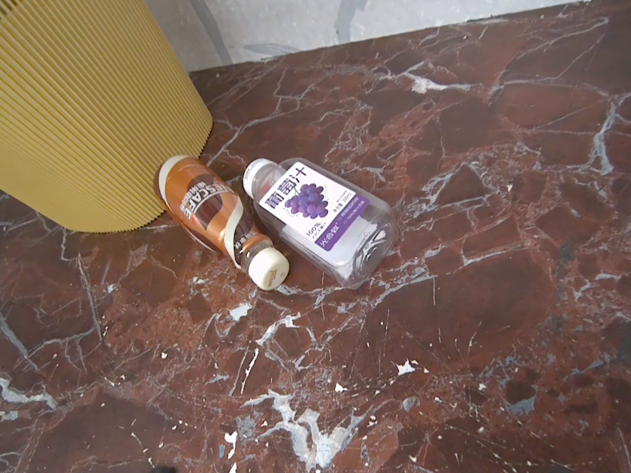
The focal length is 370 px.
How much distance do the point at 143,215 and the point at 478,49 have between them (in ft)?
1.34

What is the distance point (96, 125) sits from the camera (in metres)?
0.38

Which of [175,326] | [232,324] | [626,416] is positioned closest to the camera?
[626,416]

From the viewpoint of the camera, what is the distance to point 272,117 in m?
0.49

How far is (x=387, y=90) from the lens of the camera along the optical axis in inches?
16.97

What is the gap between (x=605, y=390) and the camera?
199mm

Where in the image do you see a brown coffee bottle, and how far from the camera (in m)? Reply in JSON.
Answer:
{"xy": [209, 212], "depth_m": 0.341}

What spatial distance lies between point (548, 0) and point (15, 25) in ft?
1.66

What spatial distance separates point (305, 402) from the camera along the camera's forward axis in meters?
0.27

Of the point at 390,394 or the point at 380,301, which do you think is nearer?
the point at 390,394

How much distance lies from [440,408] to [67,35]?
403 mm

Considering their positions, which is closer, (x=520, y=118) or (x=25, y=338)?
(x=520, y=118)

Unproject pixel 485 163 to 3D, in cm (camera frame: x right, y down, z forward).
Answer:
(15.2, -6.0, 32.4)

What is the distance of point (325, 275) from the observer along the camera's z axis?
32.3 centimetres

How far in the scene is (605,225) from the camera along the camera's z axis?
0.25 metres

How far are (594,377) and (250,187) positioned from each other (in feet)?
0.99

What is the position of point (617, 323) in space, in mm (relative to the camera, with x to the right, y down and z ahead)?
(193, 52, 216)

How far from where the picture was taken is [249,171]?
1.218 ft
